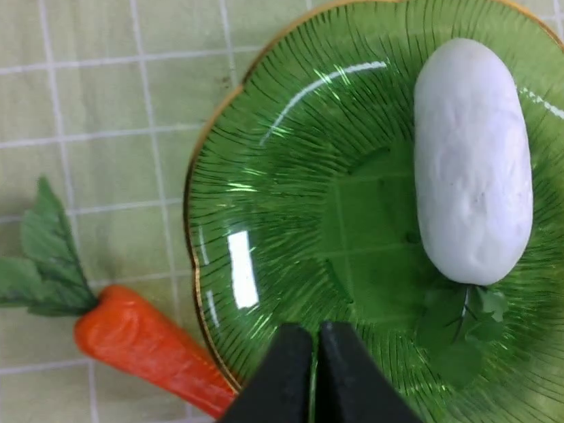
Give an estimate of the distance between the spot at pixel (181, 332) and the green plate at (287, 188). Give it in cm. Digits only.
9.3

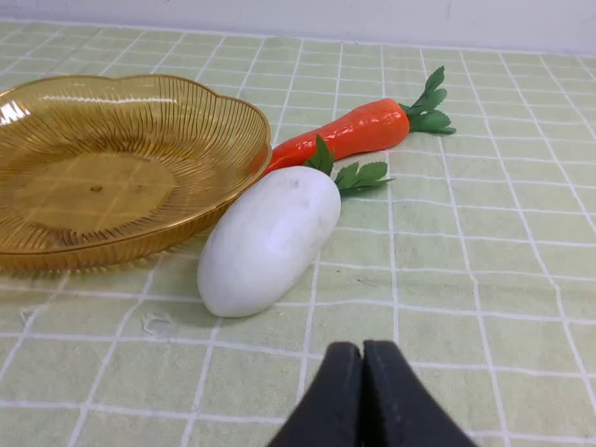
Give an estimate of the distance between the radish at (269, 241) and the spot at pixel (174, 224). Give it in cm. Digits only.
6.0

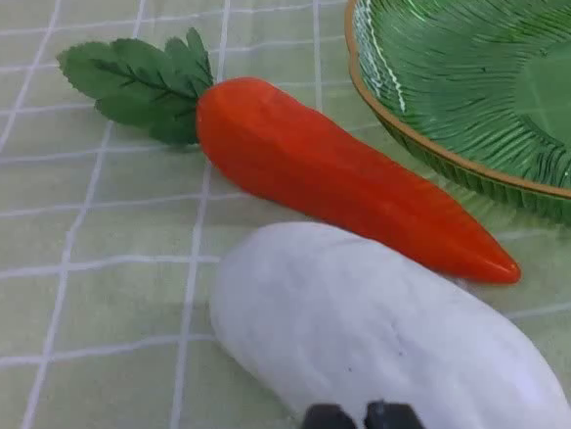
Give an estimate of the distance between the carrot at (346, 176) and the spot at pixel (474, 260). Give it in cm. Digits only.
5.6

